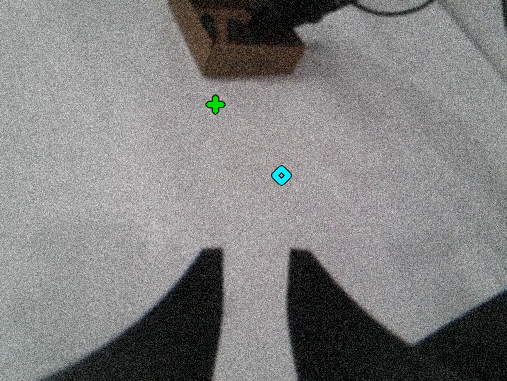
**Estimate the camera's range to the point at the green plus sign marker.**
49.8 cm

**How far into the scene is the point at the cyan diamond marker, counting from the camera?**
48.1 cm

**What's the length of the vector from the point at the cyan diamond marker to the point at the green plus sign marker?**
12.5 cm

